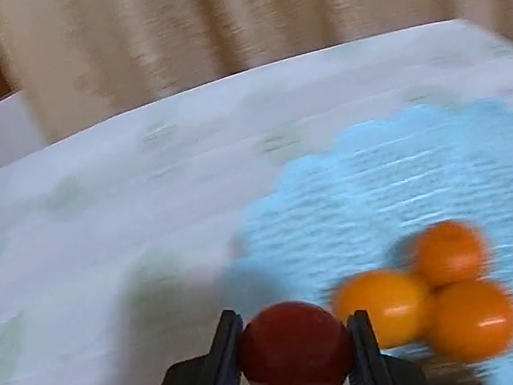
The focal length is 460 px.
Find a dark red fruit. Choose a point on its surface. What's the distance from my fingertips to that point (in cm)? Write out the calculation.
Where the fingertips would meet: pixel (293, 337), depth ≈ 12.9 cm
Dark red fruit: pixel (296, 354), depth ≈ 10.3 cm
Forward = object depth − fingertip depth = 10.3 − 12.9 = -2.6 cm
Right of the fingertips ≈ 0.0 cm
Down from the fingertips ≈ -0.3 cm
Straight-line distance = √(forward² + right² + down²) = √((-2.6)² + 0.0² + (-0.3)²) = 2.6 cm
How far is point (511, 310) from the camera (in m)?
0.17
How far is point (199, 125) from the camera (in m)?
0.44
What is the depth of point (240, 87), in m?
0.47
